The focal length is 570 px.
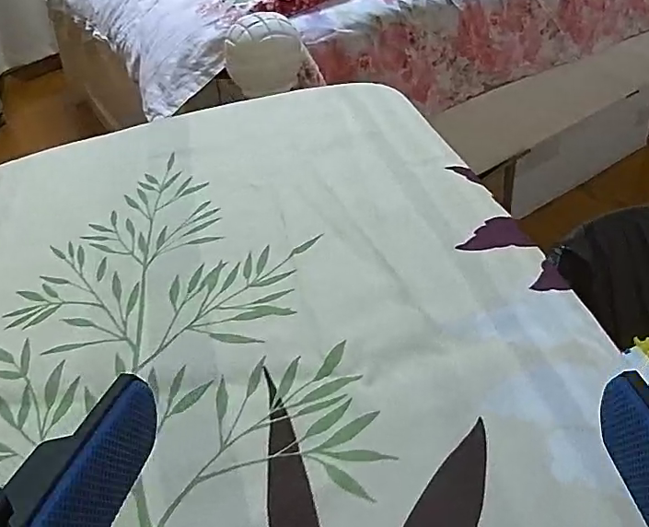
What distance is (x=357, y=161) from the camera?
0.36m

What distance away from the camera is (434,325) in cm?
25.0

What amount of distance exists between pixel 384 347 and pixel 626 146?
1505 mm

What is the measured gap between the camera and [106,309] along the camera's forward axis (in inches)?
10.80

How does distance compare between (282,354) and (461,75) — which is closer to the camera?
(282,354)

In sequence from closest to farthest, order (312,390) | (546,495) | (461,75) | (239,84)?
(546,495)
(312,390)
(239,84)
(461,75)

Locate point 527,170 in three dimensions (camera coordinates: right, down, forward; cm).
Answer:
(45.5, -20.7, 121.2)

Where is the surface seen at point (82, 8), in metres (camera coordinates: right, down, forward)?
(-0.564, -0.562, 1.117)

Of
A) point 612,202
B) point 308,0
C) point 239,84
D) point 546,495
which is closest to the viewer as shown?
point 546,495

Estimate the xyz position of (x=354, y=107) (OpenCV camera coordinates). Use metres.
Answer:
(0.022, -0.119, 0.425)

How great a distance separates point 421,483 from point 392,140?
9.85 inches

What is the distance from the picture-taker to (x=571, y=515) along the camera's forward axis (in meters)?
0.17

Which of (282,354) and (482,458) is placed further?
(282,354)

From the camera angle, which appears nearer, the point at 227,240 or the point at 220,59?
the point at 227,240

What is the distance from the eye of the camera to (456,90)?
2.887ft

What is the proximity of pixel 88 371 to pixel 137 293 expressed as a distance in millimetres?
54

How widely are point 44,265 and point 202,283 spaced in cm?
10.6

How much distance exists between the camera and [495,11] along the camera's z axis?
2.742 ft

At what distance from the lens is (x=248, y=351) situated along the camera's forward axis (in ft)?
0.81

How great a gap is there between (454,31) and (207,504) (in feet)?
2.61

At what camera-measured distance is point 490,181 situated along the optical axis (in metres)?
1.15

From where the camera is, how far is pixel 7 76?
2539mm

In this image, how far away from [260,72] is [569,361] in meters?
0.52
